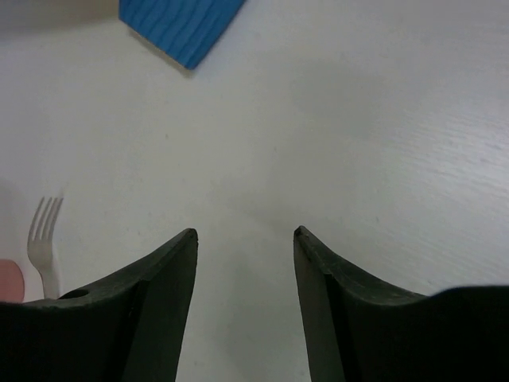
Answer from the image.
Is a left pan the correct fix for the pink cup being off-centre?
a. yes b. no
Answer:
a
In the camera view, is neither 'the gripper is left of the pink cup' nor 'the pink cup is right of the gripper' false?
a. yes b. no
Answer:
b
